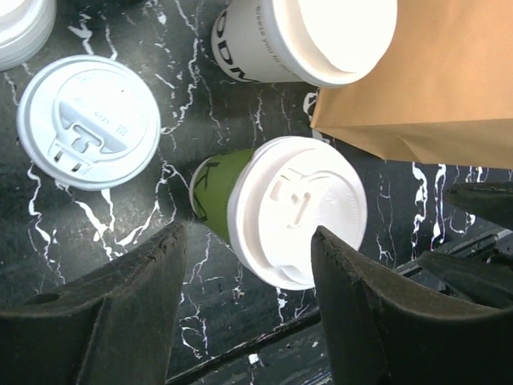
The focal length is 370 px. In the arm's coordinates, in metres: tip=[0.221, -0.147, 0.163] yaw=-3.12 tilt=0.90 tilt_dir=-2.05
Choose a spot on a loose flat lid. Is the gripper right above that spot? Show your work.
Loose flat lid: pixel (88, 121)
Where the gripper would land: (147, 187)
Gap right in the image ~ -0.041 m
Gap up in the image ~ 0.047 m
Image right, in the arm's axes = (cos(yaw), sin(yaw)) = (cos(-3.12), sin(-3.12)) = (-1.000, -0.022)
Image up, in the arm's axes = (-sin(yaw), cos(yaw)) = (0.022, -1.000)
Move = gap right * image right + gap up * image up = -0.041 * (-1.000, -0.022) + 0.047 * (0.022, -1.000) = (0.042, -0.046) m
Goal = tip + move = (0.221, -0.147) + (0.042, -0.046) = (0.263, -0.193) m
Length of the move = sqrt(0.042**2 + (-0.046)**2) = 0.062 m
Lined up (within 0.02 m)? 0.062 >= 0.02, so no
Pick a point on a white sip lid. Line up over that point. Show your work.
White sip lid: pixel (296, 211)
Where the gripper would land: (147, 187)
Gap right in the image ~ 0.048 m
Gap up in the image ~ -0.003 m
Image right, in the arm's axes = (cos(yaw), sin(yaw)) = (cos(-3.12), sin(-3.12)) = (-1.000, -0.022)
Image up, in the arm's axes = (-sin(yaw), cos(yaw)) = (0.022, -1.000)
Move = gap right * image right + gap up * image up = 0.048 * (-1.000, -0.022) + (-0.003) * (0.022, -1.000) = (-0.048, 0.002) m
Goal = tip + move = (0.221, -0.147) + (-0.048, 0.002) = (0.173, -0.145) m
Length of the move = sqrt((-0.048)**2 + 0.002**2) = 0.048 m
Already lined up (within 0.02 m)? 0.048 >= 0.02, so no
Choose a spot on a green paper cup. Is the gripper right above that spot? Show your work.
Green paper cup: pixel (216, 192)
Where the gripper would land: (147, 187)
Gap right in the image ~ 0.029 m
Gap up in the image ~ 0.001 m
Image right, in the arm's axes = (cos(yaw), sin(yaw)) = (cos(-3.12), sin(-3.12)) = (-1.000, -0.022)
Image up, in the arm's axes = (-sin(yaw), cos(yaw)) = (0.022, -1.000)
Move = gap right * image right + gap up * image up = 0.029 * (-1.000, -0.022) + 0.001 * (0.022, -1.000) = (-0.029, -0.002) m
Goal = tip + move = (0.221, -0.147) + (-0.029, -0.002) = (0.192, -0.149) m
Length of the move = sqrt((-0.029)**2 + (-0.002)**2) = 0.029 m
Lined up (within 0.02 m)? 0.029 >= 0.02, so no
